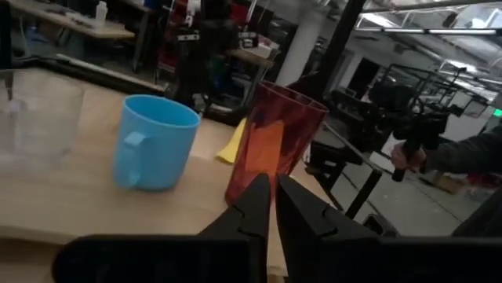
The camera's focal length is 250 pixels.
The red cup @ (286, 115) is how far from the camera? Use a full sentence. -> The range from the camera to the red cup @ (286, 115) is 0.260 m.
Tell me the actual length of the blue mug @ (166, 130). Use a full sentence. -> In the real world, the longest dimension of the blue mug @ (166, 130) is about 0.116 m.
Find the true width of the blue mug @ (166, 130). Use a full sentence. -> The blue mug @ (166, 130) measures 0.075 m across.
